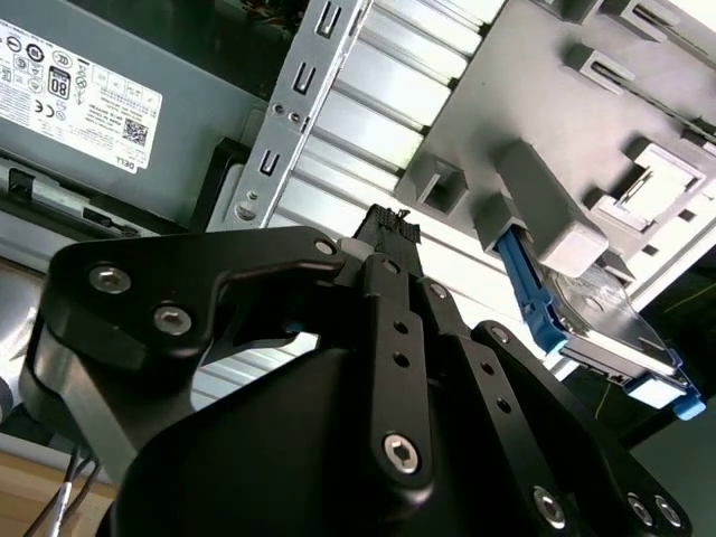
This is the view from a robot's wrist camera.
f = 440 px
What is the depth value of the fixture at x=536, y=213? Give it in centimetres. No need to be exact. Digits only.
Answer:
26
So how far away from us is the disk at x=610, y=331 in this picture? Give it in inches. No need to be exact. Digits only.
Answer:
10
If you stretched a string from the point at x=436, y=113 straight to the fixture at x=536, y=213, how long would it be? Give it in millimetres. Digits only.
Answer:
120
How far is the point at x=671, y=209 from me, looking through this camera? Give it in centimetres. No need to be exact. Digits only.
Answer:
36
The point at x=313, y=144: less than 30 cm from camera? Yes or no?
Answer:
no
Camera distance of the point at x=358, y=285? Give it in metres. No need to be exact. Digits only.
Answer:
0.12
